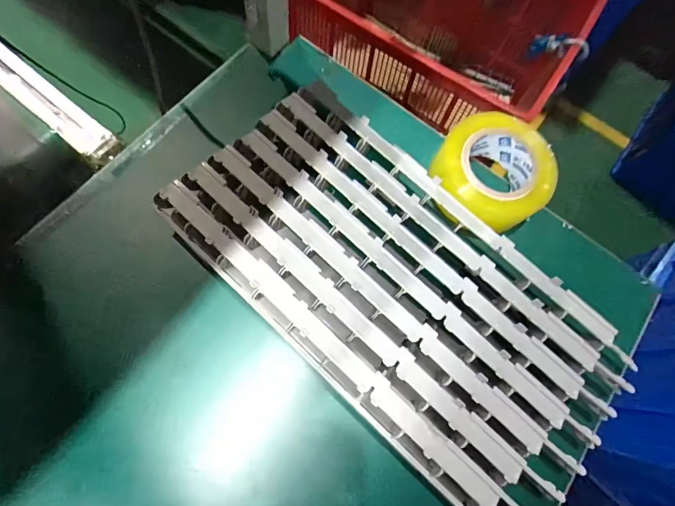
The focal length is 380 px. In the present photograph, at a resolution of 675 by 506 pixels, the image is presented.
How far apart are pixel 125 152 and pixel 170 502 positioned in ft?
1.23

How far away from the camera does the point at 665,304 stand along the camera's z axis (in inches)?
27.22

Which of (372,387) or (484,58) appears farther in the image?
(484,58)

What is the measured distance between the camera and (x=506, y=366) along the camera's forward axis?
35.7 centimetres

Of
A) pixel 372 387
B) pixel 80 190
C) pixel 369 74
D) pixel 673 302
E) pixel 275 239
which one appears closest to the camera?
pixel 372 387

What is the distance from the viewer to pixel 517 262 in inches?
15.47

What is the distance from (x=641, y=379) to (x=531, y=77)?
3.696 ft

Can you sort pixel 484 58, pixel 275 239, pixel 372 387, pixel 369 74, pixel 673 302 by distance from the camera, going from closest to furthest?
pixel 372 387 → pixel 275 239 → pixel 673 302 → pixel 369 74 → pixel 484 58

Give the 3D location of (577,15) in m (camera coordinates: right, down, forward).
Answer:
(0.700, -0.695, 1.107)

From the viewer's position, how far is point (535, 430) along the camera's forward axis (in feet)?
1.14

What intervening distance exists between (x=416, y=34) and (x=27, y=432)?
1761 mm

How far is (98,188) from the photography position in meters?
0.42

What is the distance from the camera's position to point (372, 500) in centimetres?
36.3

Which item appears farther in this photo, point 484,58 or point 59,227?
point 484,58

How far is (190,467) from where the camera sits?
15.01 inches

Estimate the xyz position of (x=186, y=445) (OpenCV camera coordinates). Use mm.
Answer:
(-154, 196, 385)

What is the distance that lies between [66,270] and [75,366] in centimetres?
9.8

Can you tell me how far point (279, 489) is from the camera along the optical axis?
0.38 metres

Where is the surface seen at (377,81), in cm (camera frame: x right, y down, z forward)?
(12.0, -51.5, 113.8)

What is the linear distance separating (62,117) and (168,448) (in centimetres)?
39.6

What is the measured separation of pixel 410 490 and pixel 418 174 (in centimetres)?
31.9

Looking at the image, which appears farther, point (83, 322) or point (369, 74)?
point (369, 74)

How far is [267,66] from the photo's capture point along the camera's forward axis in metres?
0.49
